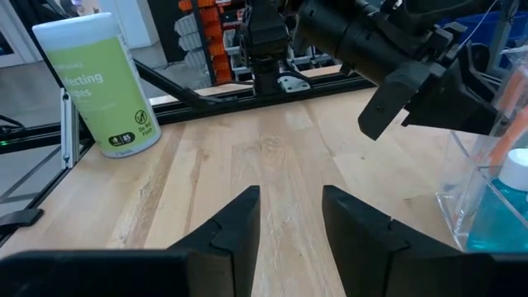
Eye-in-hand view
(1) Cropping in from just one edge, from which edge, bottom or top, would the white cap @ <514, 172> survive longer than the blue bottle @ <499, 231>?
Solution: bottom
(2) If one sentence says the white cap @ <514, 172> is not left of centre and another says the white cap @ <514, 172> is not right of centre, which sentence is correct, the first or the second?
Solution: the first
